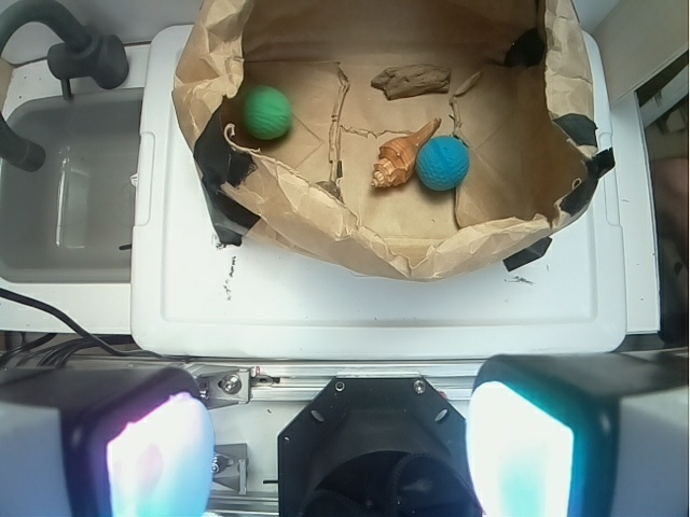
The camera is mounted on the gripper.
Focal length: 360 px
The camera sees pixel (320, 368) at a depth of 0.283m.
Pixel (395, 389) lies at roughly 0.268m from the camera.
Seen from the camera, of pixel (139, 110) and pixel (441, 343) the further one is pixel (139, 110).
